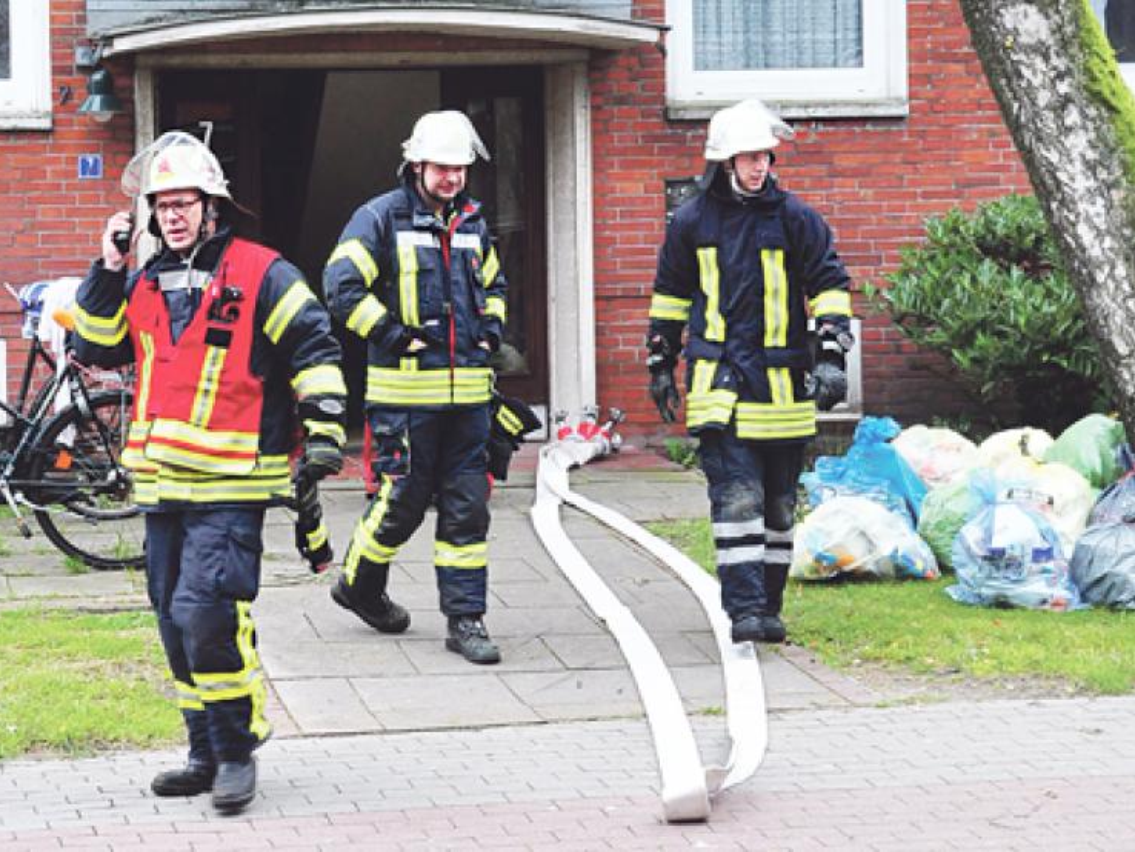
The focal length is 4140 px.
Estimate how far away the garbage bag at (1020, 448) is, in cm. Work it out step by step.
Edges: (977, 450), (1054, 442)
True size ≈ 37.7 cm
Apparent size = √((1054 - 977)² + (450 - 442)²) = 77 px
Distance from the camera = focal length × true size / apparent size = 4140 × 37.7 / 77 = 2027.0 cm
